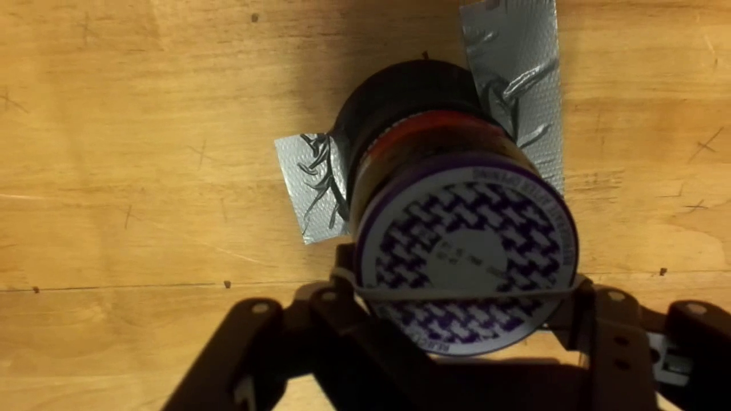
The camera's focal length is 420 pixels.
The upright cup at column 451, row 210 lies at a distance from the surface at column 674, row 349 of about 70 millimeters.
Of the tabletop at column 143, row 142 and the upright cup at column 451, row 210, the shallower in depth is the upright cup.
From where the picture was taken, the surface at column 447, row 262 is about 129 millimeters away.
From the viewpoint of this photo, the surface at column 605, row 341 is 93 millimeters away.
